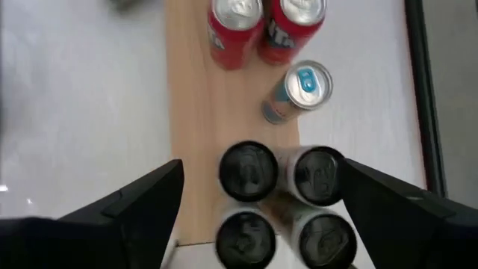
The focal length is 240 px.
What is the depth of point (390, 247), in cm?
7.8
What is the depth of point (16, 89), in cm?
38.5
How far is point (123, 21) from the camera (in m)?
0.408
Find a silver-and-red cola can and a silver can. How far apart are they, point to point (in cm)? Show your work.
Silver-and-red cola can: at (297, 15), depth ≈ 26.0 cm
Silver can: at (301, 93), depth ≈ 24.3 cm
Gap across the image ≈ 8.7 cm
Depth gap = 26.0 - 24.3 = 1.7 cm
Total distance = √(gap across the image² + depth gap²) = √(8.7² + 1.7²) = 8.9 cm
